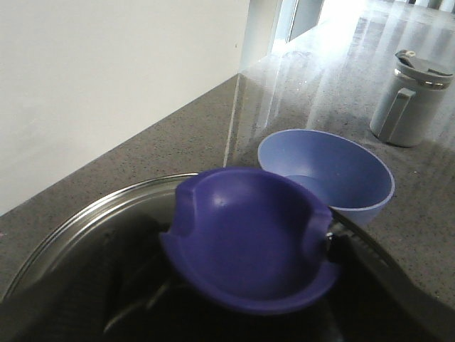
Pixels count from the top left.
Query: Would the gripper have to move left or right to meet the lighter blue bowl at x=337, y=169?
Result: Right.
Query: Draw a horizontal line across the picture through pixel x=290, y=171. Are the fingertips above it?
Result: No.
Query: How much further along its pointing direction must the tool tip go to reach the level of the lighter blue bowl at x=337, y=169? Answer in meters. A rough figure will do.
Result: 0.31 meters.
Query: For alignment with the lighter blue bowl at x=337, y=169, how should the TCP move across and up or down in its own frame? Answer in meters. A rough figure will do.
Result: 0.14 meters to the right, 0.10 meters down.
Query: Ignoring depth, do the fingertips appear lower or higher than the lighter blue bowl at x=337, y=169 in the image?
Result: Lower.
